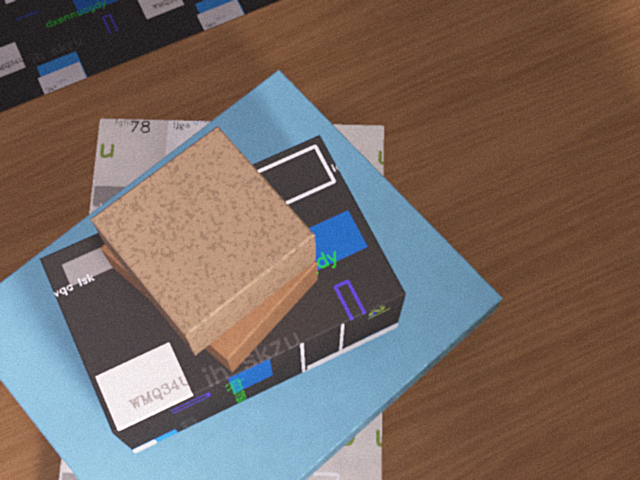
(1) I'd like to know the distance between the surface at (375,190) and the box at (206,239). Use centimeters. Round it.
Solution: 15 centimetres
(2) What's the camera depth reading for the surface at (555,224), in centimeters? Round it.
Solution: 56 centimetres
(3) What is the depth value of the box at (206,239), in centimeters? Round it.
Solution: 39 centimetres
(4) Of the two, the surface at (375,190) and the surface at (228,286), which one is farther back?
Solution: the surface at (375,190)
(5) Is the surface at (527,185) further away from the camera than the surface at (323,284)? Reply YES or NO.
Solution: YES
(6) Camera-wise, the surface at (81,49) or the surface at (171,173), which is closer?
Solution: the surface at (171,173)
